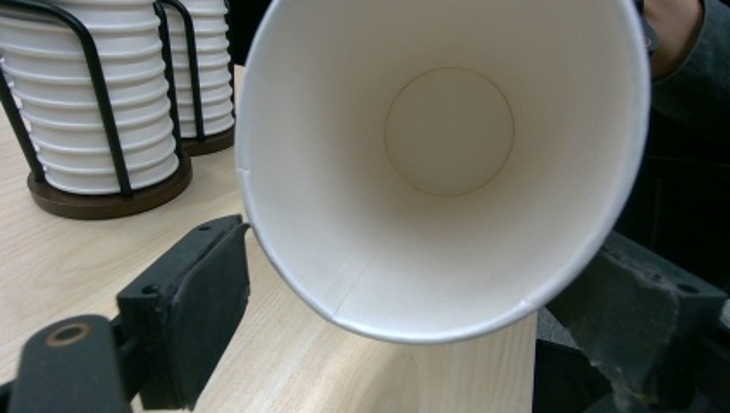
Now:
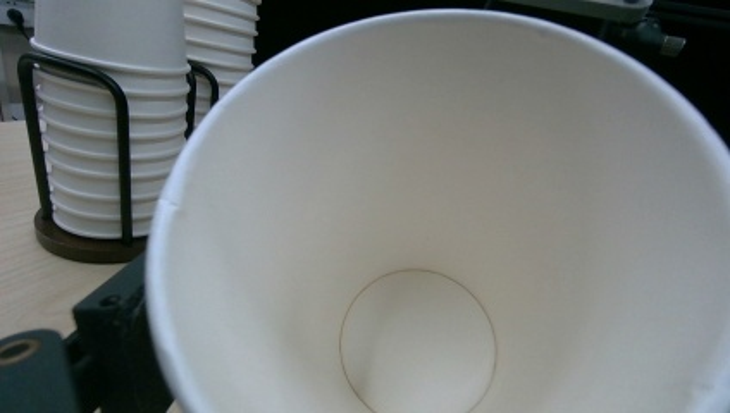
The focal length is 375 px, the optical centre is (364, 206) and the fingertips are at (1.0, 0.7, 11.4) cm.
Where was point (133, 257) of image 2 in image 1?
[138, 211]
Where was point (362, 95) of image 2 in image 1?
out of view
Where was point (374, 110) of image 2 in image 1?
out of view
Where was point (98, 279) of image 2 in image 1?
[108, 235]
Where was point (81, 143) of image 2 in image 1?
[55, 93]
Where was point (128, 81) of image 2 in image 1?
[90, 16]
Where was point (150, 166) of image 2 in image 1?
[135, 111]
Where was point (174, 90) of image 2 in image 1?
[143, 23]
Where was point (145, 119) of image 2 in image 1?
[118, 59]
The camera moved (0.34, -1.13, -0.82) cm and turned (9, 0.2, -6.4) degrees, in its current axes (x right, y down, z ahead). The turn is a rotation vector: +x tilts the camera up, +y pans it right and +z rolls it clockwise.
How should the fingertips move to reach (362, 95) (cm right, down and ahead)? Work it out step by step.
Same point in image 1: out of view, so can't triangulate
Depth by eye: about 8.1 cm
Right of the camera = (x - centre x) * depth / focal length = (362 - 364) * 8.1 / 375 = 0.0 cm
Down from the camera = (y - centre y) * depth / focal length = (95 - 206) * 8.1 / 375 = -2.4 cm
Offset = (right, down, depth) - fingertips = (0.0, -2.4, 8.1) - (1.0, 0.7, 11.4) = (-1.0, -3.1, -3.3) cm
Between the fingers? no
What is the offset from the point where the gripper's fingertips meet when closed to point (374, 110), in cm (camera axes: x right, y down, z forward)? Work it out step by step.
Same point in image 1: out of view, so can't triangulate
Depth by eye: about 8.4 cm
Right of the camera = (x - centre x) * depth / focal length = (374 - 364) * 8.4 / 375 = 0.2 cm
Down from the camera = (y - centre y) * depth / focal length = (110 - 206) * 8.4 / 375 = -2.2 cm
Offset = (right, down, depth) - fingertips = (0.2, -2.2, 8.4) - (1.0, 0.7, 11.4) = (-0.8, -2.9, -3.0) cm
Between the fingers? no
